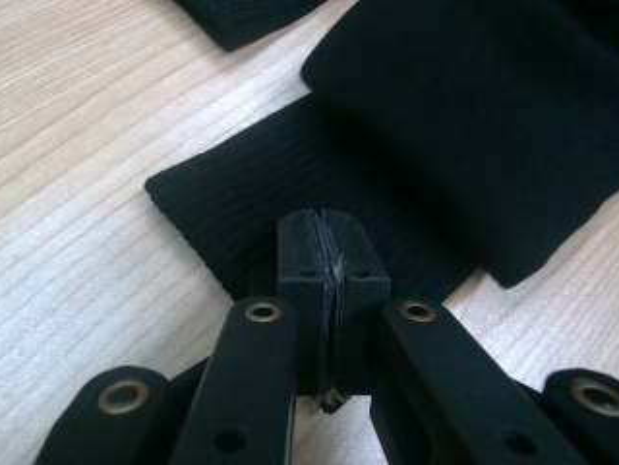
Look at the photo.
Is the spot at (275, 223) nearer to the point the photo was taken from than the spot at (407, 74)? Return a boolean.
true
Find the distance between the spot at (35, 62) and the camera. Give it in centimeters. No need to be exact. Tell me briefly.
The camera is 13cm from the spot at (35, 62).
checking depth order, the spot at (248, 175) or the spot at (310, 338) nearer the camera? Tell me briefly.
The spot at (310, 338), I think.
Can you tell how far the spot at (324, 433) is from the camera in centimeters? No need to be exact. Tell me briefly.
10cm, roughly.
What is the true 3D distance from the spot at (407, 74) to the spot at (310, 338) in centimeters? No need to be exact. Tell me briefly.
Close to 9cm.
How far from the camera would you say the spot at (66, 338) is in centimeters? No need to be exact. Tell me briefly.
10cm from the camera.
